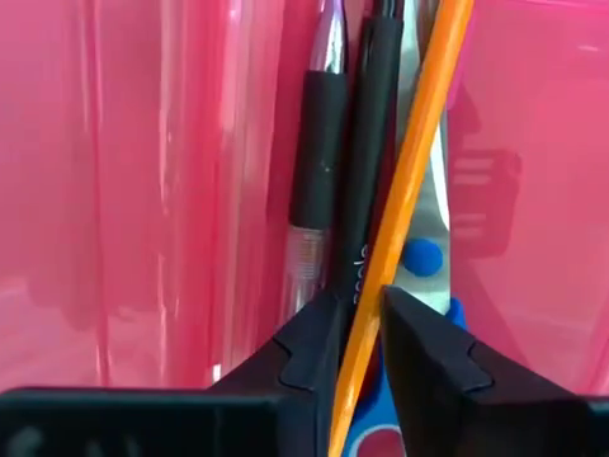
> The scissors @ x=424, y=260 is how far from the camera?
108 millimetres
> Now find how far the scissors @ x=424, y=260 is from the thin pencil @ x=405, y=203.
20 millimetres
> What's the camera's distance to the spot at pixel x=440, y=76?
90 millimetres
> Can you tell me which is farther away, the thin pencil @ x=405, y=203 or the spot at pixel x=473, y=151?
the spot at pixel x=473, y=151
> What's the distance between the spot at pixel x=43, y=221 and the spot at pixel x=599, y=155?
168 millimetres
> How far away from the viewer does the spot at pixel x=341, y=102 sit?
102 millimetres
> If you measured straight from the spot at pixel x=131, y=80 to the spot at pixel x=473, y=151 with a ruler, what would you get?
97 millimetres
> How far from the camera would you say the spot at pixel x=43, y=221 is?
116 millimetres
